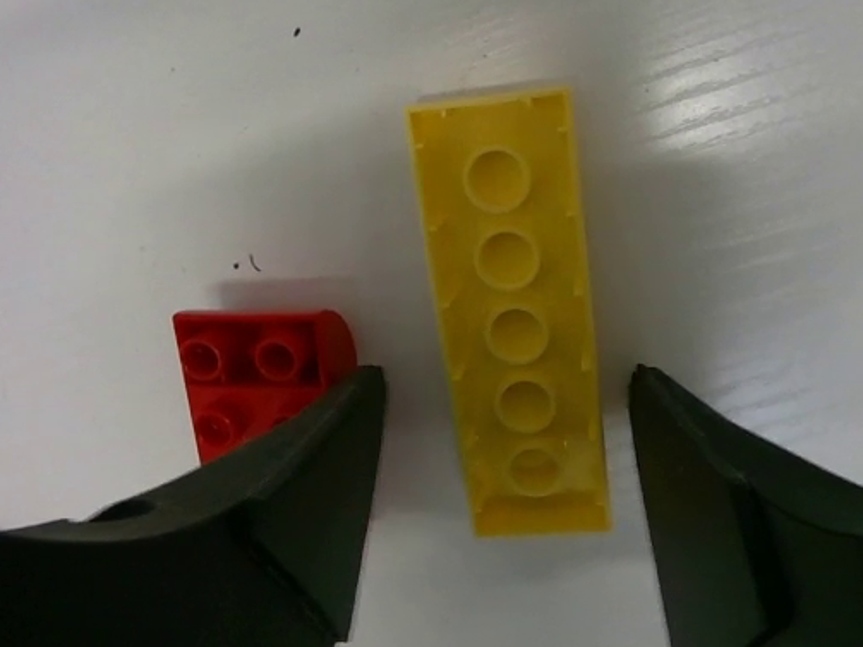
(1) If a wiper moved rightward across the whole photo, which would it pass later, the red lego at (253, 366) or the yellow lego at (496, 172)?
Solution: the yellow lego
(2) If the photo were mistakenly rotated 180 degrees and then flipped left-to-right, which side of centre would the red lego at (253, 366) be on, right or left?
Solution: left
